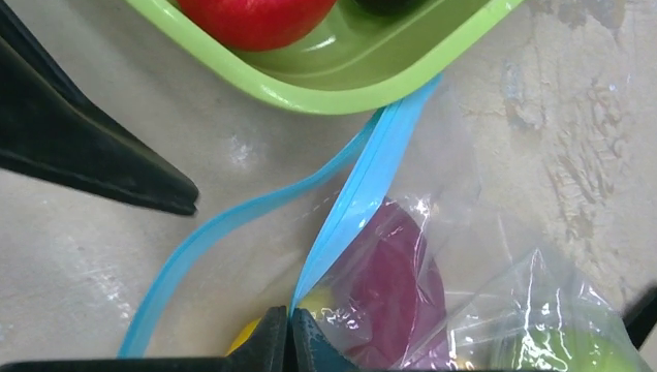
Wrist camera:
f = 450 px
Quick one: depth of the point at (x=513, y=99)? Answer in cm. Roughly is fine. 27 cm
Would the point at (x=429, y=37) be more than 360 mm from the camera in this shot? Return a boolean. False
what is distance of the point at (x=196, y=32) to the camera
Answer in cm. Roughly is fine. 14 cm
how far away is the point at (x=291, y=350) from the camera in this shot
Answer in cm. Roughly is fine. 11 cm
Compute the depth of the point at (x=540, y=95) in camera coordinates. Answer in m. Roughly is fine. 0.27 m
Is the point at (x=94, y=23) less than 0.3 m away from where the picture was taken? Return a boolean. True
